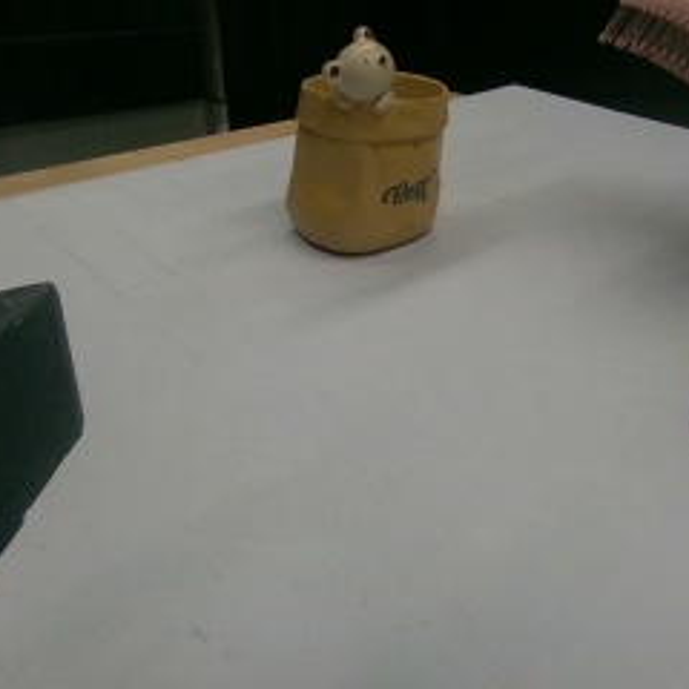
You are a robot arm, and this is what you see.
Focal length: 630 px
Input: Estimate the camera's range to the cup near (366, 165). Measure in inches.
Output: 12 in.
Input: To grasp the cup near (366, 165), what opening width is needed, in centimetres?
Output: 7 cm.
